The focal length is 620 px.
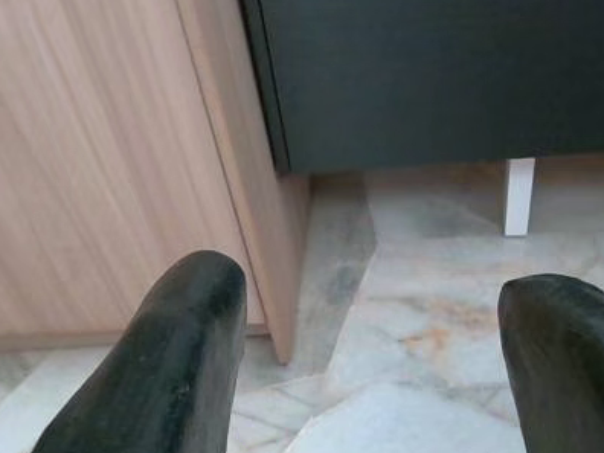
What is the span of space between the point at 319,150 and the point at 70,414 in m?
0.814

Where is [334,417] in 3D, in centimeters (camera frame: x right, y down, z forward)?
(4.5, 25.4, 81.7)

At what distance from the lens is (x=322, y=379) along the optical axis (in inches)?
34.25

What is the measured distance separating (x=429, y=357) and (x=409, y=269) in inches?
7.42

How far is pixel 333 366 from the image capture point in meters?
0.884

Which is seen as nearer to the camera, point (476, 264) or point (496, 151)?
point (496, 151)

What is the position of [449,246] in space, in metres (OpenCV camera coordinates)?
(0.252, 0.033, 1.047)

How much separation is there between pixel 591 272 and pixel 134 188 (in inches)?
27.19

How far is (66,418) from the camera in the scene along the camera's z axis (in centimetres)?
6.3

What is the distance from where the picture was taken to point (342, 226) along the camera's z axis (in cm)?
113.4

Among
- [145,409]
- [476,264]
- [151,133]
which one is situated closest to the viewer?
[145,409]

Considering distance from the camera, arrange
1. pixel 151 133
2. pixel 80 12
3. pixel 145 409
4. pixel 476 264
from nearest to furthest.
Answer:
pixel 145 409 → pixel 80 12 → pixel 151 133 → pixel 476 264

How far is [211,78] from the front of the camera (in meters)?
0.641

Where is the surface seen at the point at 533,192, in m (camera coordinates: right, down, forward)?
(0.426, -0.062, 1.122)

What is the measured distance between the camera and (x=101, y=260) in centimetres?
80.6

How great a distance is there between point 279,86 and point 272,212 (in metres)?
0.168

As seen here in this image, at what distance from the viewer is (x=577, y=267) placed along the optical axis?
96.0 cm

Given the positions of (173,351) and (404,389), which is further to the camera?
(404,389)

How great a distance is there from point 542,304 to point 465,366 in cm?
80.7

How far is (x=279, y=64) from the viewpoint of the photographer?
79.5cm

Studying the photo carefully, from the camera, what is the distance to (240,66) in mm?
747

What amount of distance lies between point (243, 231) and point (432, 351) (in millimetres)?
335
